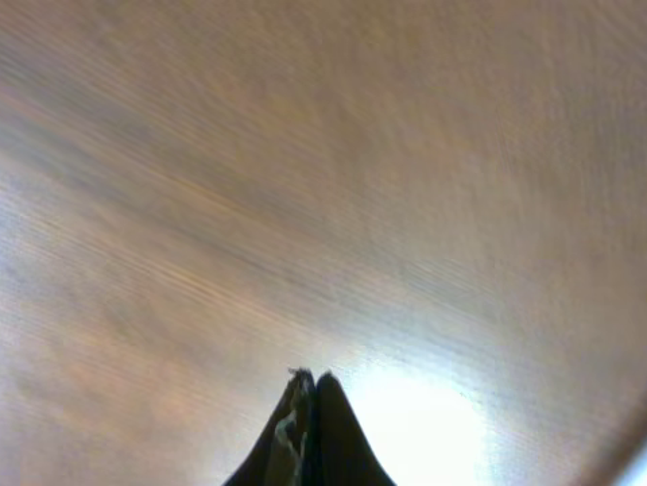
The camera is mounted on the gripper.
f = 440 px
- farther object (point (624, 193) | point (281, 110)): Point (624, 193).
- point (371, 424)/point (77, 247) farther from lens: Point (371, 424).
- direct distance point (450, 461)–point (77, 247): 21.4 centimeters.
- nearer item, point (162, 208) vs point (643, 254): Point (162, 208).
- point (450, 461) z distance from camera: 23.6 centimeters.
- point (371, 424) distance from point (643, 254): 15.9 centimeters.
